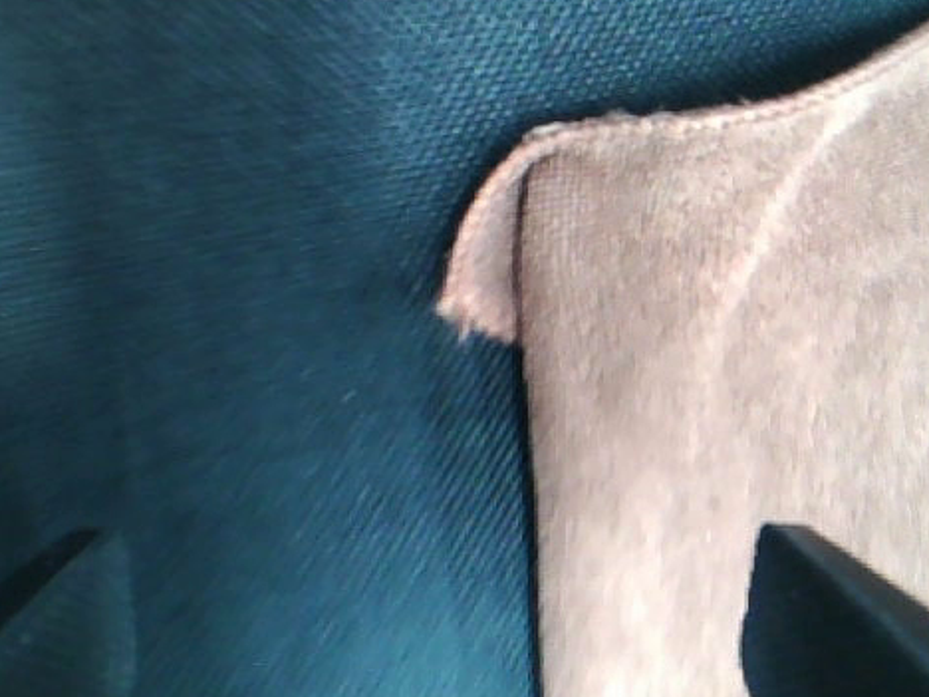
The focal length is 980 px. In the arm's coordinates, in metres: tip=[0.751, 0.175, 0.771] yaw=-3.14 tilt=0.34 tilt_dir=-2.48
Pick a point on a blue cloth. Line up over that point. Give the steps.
Blue cloth: at (145, 163)
Going straight down, the gripper lands at: (379, 515)
Gap right in the image ~ -0.033 m
Gap up in the image ~ 0.052 m
Image right, in the arm's axes = (cos(yaw), sin(yaw)) = (cos(-3.14), sin(-3.14)) = (-1.000, -0.002)
Image up, in the arm's axes = (-sin(yaw), cos(yaw)) = (0.002, -1.000)
Move = gap right * image right + gap up * image up = -0.033 * (-1.000, -0.002) + 0.052 * (0.002, -1.000) = (0.033, -0.052) m
Goal = tip + move = (0.751, 0.175) + (0.033, -0.052) = (0.784, 0.123) m
Distance to move = sqrt(0.033**2 + (-0.052)**2) = 0.062 m
Already lined up (within 0.02 m)? 0.062 >= 0.02, so no
